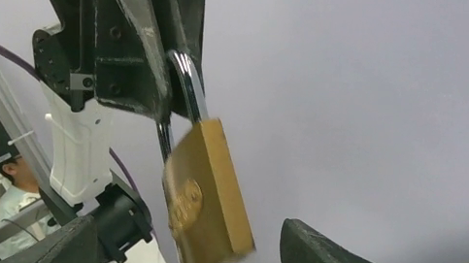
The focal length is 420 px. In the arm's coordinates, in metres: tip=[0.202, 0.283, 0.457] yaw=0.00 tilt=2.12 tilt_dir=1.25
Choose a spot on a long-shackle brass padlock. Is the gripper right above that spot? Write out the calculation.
Long-shackle brass padlock: at (209, 223)
Going straight down, the gripper lands at: (194, 237)
Gap right in the image ≈ 0.008 m
Gap up in the image ≈ -0.003 m
Image right, in the arm's axes = (cos(yaw), sin(yaw)) = (cos(0.00), sin(0.00)) = (1.000, 0.000)
Image up, in the arm's axes = (-sin(yaw), cos(yaw)) = (0.000, 1.000)
Move = gap right · image right + gap up · image up = 0.008 · (1.000, 0.000) + (-0.003) · (0.000, 1.000) = (0.008, -0.003) m
New position = tip + move = (0.202, 0.283) + (0.008, -0.003) = (0.210, 0.280) m
Distance to move = √(0.008² + (-0.003)²) = 0.009 m
Lined up (within 0.02 m)? 0.009 < 0.02, so yes
